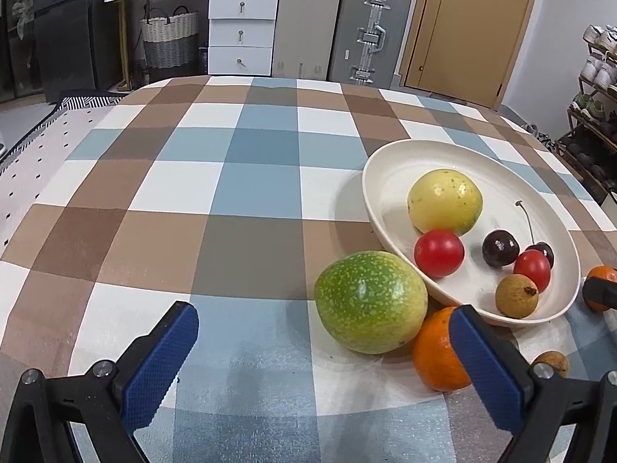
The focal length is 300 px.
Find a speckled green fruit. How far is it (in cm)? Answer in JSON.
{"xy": [370, 296], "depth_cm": 11.9}
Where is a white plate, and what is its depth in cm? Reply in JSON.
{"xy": [394, 167], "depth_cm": 25.3}
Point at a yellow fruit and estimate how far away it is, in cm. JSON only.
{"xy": [517, 294], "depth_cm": 15.0}
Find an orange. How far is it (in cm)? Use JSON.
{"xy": [438, 367], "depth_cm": 11.5}
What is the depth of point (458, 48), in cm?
179.0
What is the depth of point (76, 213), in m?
0.18
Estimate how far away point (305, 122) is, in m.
0.32
